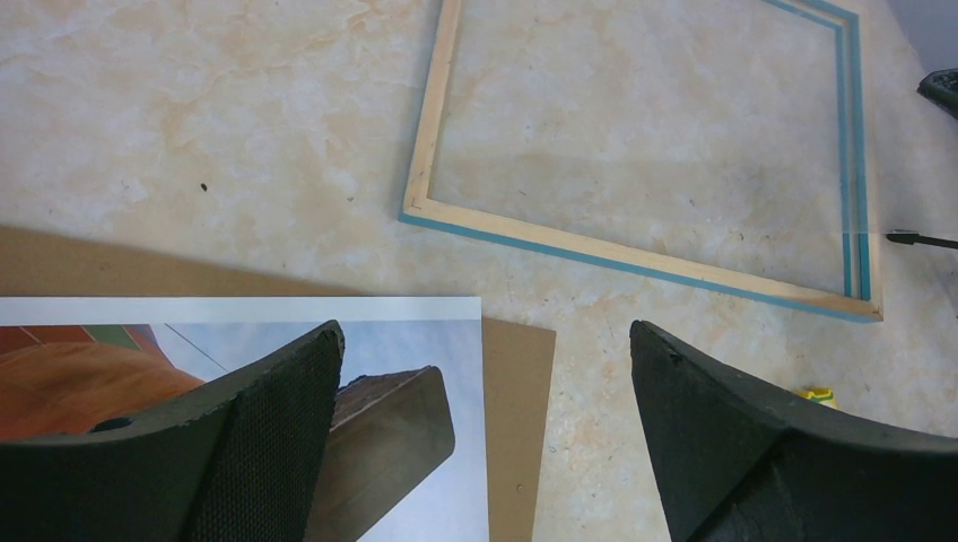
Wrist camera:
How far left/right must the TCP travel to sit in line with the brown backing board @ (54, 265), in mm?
For the brown backing board @ (54, 265): 254 mm to the left.

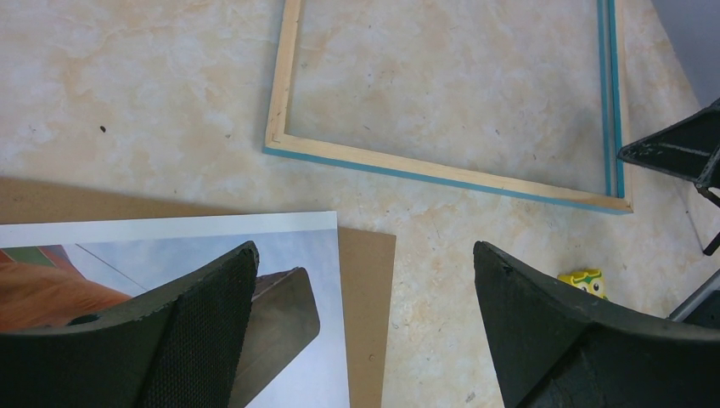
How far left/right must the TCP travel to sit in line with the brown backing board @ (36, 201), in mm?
For the brown backing board @ (36, 201): 240 mm to the left.

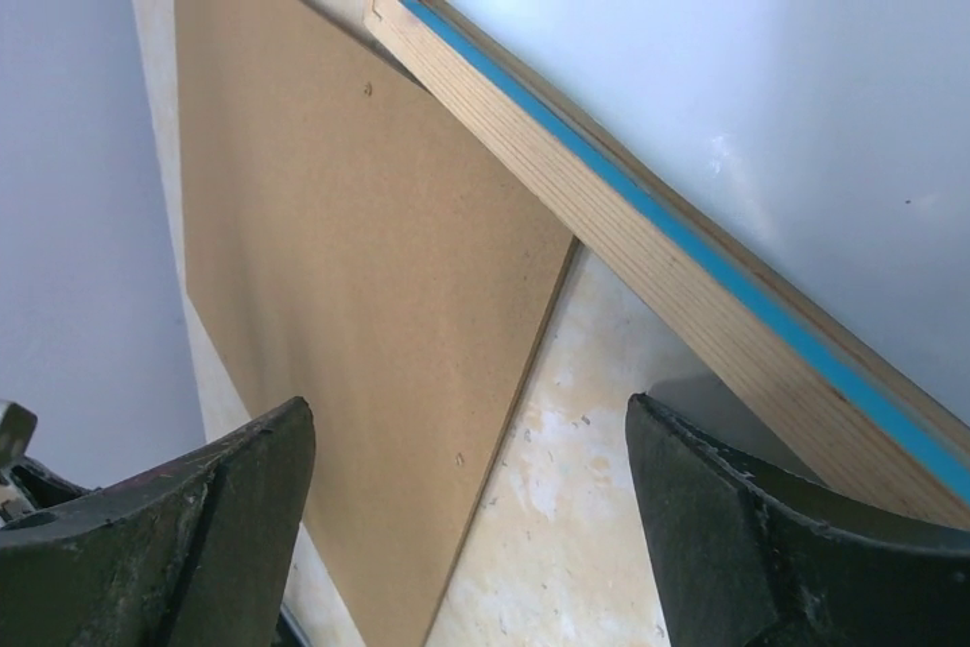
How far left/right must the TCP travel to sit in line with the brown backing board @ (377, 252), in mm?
For the brown backing board @ (377, 252): 42 mm to the left.

